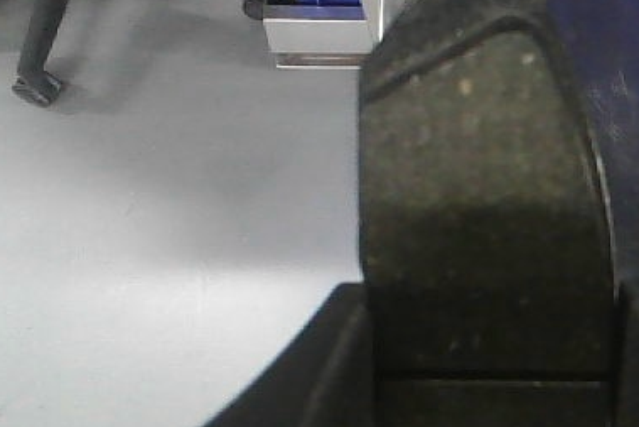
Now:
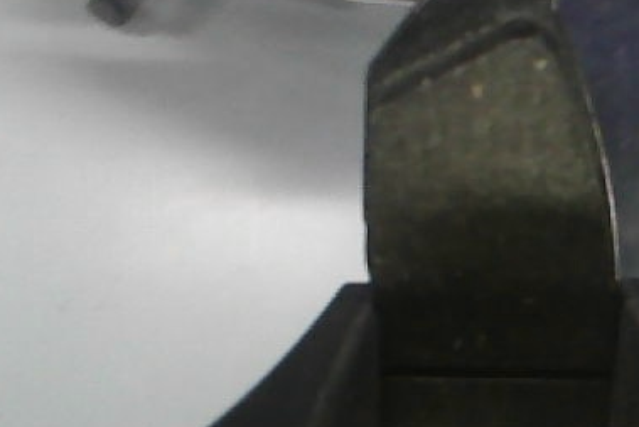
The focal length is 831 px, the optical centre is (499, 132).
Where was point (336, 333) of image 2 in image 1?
on the gripper
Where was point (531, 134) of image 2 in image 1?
moved
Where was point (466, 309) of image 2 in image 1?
moved
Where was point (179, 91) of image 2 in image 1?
[113, 169]
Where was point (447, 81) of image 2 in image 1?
moved
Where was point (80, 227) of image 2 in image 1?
[14, 320]
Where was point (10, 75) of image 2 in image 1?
out of view
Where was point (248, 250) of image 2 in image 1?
[193, 332]
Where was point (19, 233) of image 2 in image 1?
out of view
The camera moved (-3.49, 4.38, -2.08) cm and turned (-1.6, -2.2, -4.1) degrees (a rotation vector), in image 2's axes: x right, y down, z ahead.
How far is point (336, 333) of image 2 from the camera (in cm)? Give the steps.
Match in image 1: it moves with the camera, so can't triangulate
Depth ≈ 10.4 cm
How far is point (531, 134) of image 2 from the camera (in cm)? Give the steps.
Match in image 1: it moved, so can't triangulate
Depth ≈ 11.2 cm
